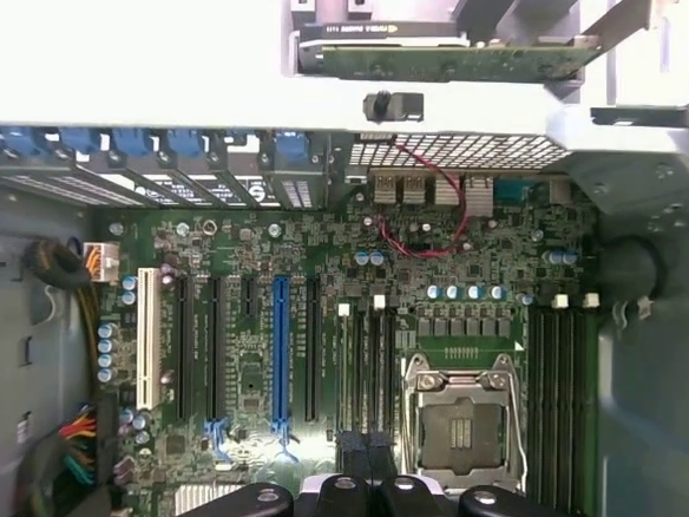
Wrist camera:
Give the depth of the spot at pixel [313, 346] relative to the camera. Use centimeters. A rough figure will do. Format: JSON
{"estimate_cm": 29}

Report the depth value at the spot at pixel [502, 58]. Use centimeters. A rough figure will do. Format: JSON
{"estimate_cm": 25}

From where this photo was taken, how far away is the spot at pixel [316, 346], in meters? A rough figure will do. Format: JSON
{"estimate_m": 0.29}

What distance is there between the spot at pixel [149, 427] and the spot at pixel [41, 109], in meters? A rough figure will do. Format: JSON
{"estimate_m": 0.22}

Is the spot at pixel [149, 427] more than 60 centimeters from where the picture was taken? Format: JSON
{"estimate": false}

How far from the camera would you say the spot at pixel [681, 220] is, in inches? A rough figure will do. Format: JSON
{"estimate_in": 9}

